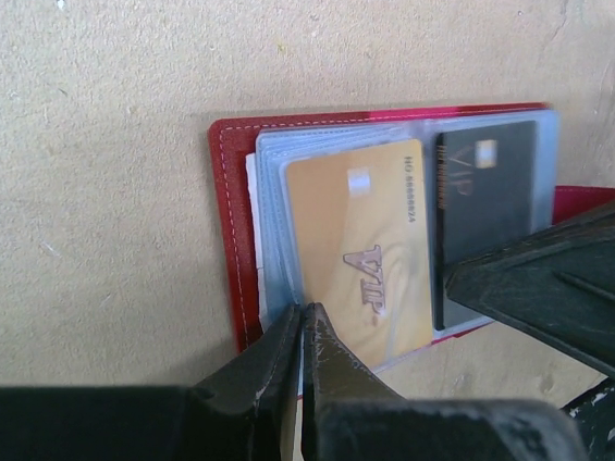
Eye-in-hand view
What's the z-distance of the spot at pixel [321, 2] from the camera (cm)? 14.7 centimetres.
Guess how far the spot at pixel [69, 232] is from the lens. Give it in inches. 4.8 inches.
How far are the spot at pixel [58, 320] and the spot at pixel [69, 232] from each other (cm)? 2.6 centimetres.
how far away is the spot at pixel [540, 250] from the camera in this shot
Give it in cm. 13.9 centimetres.
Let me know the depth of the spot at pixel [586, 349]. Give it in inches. 5.4 inches.
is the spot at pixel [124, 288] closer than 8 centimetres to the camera No.
